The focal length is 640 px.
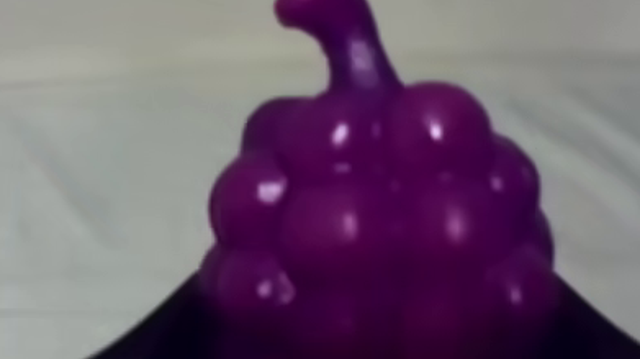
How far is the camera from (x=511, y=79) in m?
0.528

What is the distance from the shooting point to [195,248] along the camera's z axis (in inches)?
17.41

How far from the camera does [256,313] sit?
0.337 feet

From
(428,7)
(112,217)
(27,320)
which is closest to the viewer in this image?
(27,320)

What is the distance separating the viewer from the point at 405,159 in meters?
0.101

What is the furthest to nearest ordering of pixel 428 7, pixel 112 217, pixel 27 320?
pixel 428 7 > pixel 112 217 > pixel 27 320

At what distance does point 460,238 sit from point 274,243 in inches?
1.19

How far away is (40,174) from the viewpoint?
463mm

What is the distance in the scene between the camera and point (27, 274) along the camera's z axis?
42.5cm

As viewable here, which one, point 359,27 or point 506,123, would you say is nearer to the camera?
point 359,27

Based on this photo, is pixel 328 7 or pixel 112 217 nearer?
pixel 328 7

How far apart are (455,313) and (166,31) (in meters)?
0.435

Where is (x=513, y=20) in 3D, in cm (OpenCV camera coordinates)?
(16.3, -13.5, 51.2)

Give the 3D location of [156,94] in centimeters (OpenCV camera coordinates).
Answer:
(-13.4, -6.7, 50.2)

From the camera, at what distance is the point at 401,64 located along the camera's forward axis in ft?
1.736

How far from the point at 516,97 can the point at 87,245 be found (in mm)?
364

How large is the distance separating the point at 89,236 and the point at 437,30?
32.1 centimetres

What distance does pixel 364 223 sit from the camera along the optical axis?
9.9 cm

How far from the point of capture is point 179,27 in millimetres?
483

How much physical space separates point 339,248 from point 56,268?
38.6 cm

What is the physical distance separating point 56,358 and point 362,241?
0.372 m

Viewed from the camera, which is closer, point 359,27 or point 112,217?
point 359,27

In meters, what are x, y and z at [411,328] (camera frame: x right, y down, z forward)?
(0.014, 0.024, 0.098)
